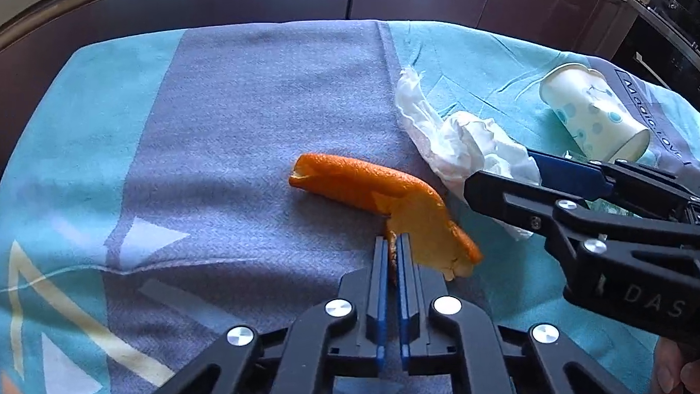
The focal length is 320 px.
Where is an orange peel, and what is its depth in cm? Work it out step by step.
Position in the image: (414, 209)
Edges: (307, 153), (481, 259)
Size in the image = sqrt((481 - 307)^2 + (259 - 153)^2) = 204 px
Real size ≈ 8.6 cm
Distance from the camera = focal length * real size / size in the image = 320 * 8.6 / 204 = 13.5 cm
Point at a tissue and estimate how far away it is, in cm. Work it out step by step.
Position in the image: (460, 144)
Edges: (433, 171), (479, 118)
Size in the image = sqrt((479 - 433)^2 + (171 - 118)^2) = 70 px
Real size ≈ 3.2 cm
Distance from the camera = focal length * real size / size in the image = 320 * 3.2 / 70 = 14.6 cm
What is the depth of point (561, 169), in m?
0.145
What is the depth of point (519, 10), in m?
0.704
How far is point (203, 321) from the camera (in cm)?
9.4
